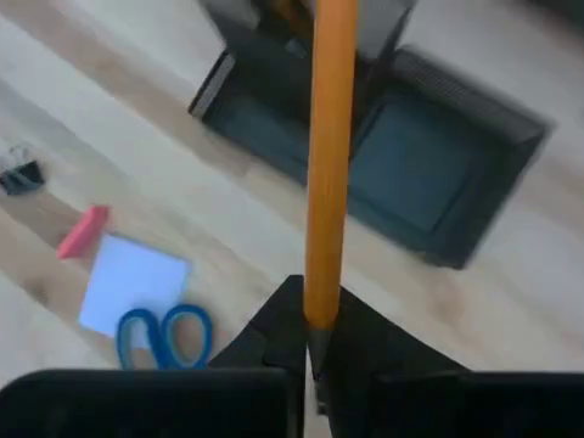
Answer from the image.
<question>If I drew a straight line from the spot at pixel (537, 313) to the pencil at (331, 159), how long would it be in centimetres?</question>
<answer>28.3 cm</answer>
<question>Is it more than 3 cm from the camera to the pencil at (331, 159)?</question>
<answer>Yep</answer>
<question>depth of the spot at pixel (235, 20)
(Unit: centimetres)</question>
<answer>22.4 cm</answer>
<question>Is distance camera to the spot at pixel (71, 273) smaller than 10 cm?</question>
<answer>Nope</answer>
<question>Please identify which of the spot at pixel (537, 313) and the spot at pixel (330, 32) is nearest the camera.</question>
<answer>The spot at pixel (330, 32)</answer>
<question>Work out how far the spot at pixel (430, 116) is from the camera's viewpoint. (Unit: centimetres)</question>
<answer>29.3 cm</answer>
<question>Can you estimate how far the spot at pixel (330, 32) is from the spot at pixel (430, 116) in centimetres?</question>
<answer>24.6 cm</answer>
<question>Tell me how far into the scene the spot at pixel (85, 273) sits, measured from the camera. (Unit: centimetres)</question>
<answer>31.1 cm</answer>
